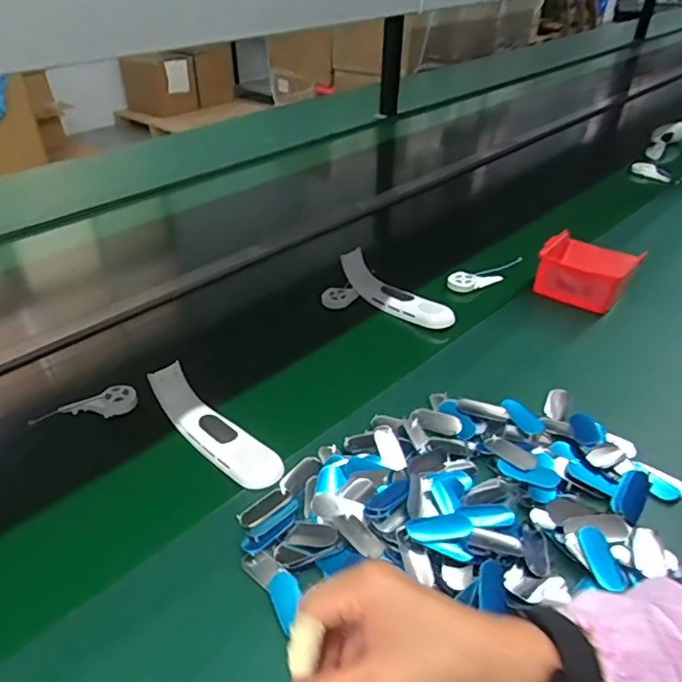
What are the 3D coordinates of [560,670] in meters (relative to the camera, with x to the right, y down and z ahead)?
(0.114, 0.172, 0.283)

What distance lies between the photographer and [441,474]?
53.8 centimetres

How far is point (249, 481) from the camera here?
1.803 feet

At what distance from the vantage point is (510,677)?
27.6cm

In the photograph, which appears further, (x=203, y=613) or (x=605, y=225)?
(x=605, y=225)

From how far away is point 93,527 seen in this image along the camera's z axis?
0.533 m

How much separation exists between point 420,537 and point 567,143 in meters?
1.197

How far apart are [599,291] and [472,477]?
390mm

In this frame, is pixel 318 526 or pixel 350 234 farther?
pixel 350 234

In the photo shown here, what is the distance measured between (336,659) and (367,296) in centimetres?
60.4

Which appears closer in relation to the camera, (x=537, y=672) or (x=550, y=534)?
(x=537, y=672)

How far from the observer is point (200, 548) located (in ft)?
1.616

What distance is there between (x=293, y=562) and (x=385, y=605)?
0.720 ft

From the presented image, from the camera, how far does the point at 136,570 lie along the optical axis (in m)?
0.475

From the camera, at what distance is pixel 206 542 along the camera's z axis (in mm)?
499

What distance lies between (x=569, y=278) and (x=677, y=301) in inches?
6.77

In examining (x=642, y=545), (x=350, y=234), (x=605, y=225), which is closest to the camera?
(x=642, y=545)

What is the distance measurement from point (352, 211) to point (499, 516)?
2.703 feet

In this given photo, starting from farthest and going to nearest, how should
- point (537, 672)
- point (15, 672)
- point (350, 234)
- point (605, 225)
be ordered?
1. point (350, 234)
2. point (605, 225)
3. point (15, 672)
4. point (537, 672)

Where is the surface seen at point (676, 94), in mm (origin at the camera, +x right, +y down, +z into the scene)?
(1233, -903, 2188)

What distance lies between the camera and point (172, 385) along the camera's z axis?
0.631 meters

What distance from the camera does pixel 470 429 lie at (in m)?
0.611

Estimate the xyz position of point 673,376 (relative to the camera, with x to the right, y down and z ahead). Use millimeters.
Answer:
(422, 47, 729)
